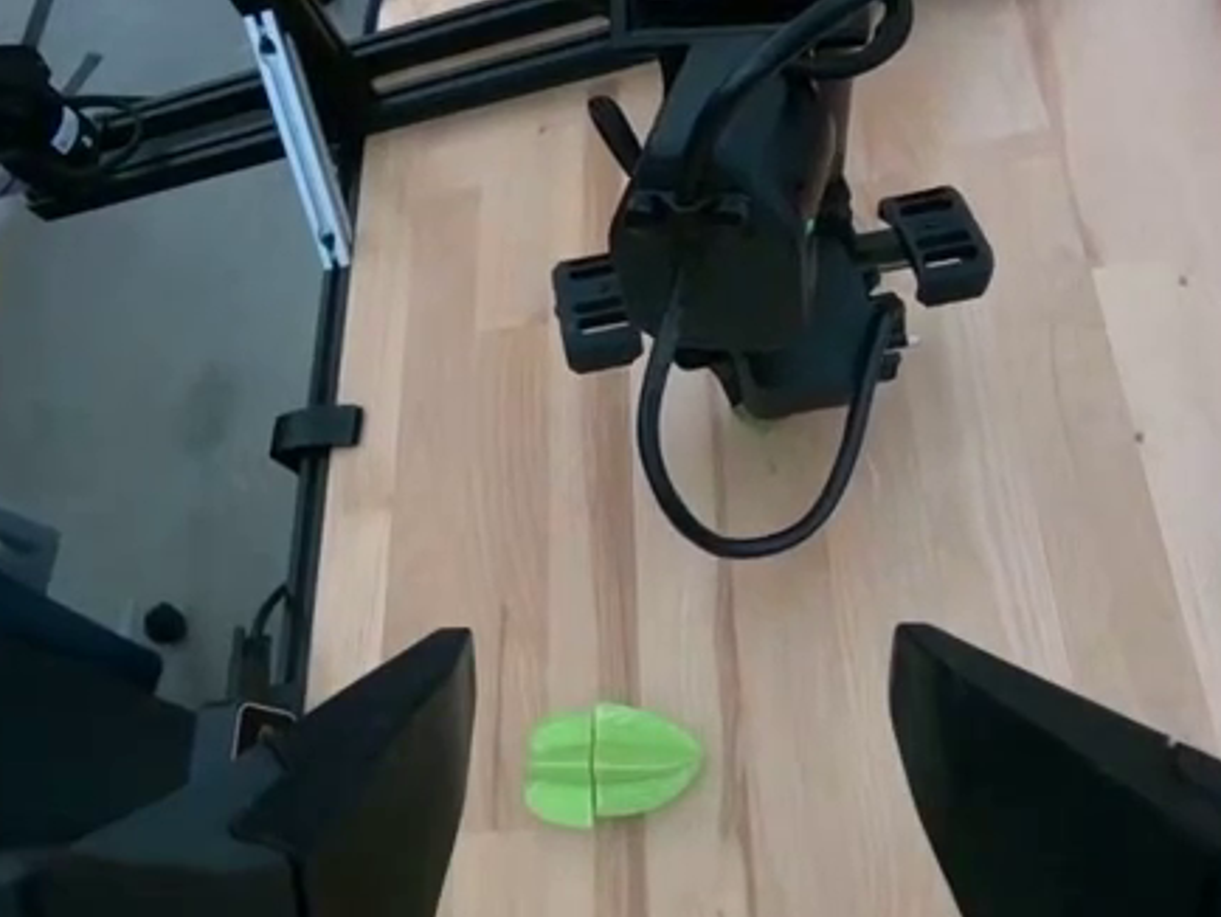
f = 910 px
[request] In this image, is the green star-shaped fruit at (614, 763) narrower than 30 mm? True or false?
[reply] False
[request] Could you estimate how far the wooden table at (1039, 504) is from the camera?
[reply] 40.9 cm
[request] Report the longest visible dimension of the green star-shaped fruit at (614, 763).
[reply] 7.8 cm
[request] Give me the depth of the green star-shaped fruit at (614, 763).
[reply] 38.8 cm
